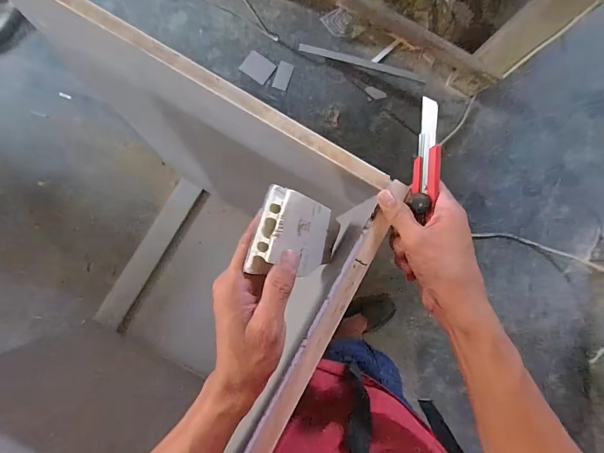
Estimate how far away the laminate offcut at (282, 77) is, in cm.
138.3
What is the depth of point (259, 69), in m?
1.369
